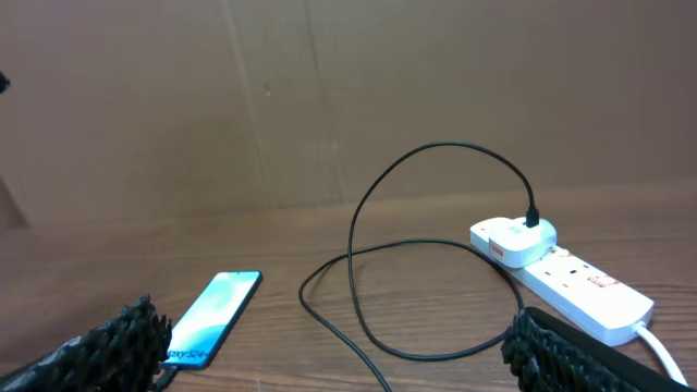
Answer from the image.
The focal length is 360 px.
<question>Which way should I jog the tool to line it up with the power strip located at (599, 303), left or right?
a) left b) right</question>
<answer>b</answer>
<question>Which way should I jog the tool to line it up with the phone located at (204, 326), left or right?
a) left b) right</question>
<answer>a</answer>
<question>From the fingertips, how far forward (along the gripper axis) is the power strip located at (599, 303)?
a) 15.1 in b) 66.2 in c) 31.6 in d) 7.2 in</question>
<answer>d</answer>
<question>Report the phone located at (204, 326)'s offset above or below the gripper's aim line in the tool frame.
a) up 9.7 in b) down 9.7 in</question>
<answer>b</answer>
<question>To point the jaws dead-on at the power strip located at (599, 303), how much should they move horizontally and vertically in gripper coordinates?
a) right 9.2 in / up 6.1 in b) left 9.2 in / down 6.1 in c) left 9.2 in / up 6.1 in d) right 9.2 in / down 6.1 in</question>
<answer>d</answer>
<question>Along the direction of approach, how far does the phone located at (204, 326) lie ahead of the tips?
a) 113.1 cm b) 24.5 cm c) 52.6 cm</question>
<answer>b</answer>
